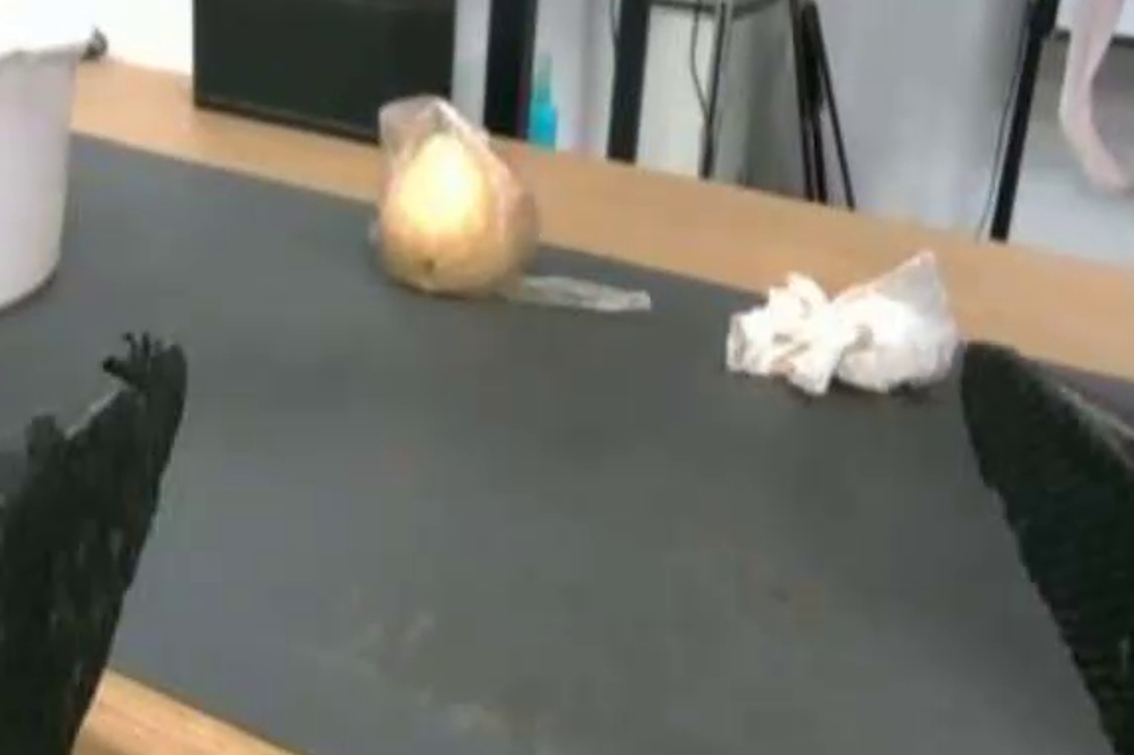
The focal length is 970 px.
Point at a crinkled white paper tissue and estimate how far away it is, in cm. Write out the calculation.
Location: (881, 333)
Endpoints: (725, 355), (950, 314)
Apparent size = sqrt((950 - 725)^2 + (355 - 314)^2) = 229 px
Real size: about 11.4 cm
Depth = focal length * real size / apparent size = 970 * 11.4 / 229 = 48.3 cm
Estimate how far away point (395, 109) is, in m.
0.53
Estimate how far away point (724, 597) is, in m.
0.32
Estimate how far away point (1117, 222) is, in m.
2.58
